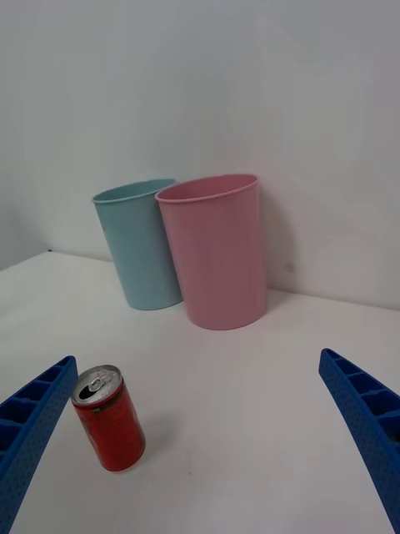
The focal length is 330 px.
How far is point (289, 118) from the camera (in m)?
0.483
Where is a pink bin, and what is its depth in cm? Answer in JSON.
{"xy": [217, 250], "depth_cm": 47.6}
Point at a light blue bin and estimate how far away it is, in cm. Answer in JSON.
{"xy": [141, 244], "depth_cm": 57.6}
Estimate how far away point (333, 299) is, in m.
0.563
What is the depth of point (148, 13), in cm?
54.4
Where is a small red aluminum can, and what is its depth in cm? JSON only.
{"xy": [107, 419], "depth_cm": 31.0}
